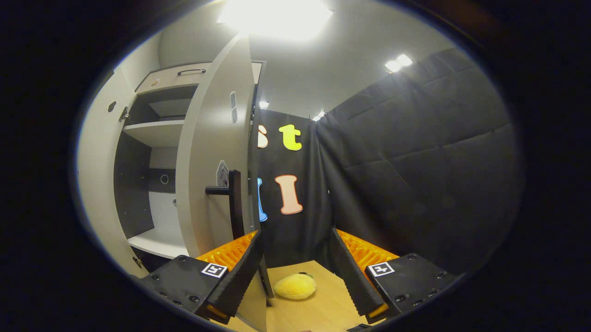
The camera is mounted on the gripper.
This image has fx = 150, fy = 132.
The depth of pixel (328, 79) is sixty-three inches.
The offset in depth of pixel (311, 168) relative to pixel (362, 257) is forty-two inches.
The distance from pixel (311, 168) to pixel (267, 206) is nineteen inches.
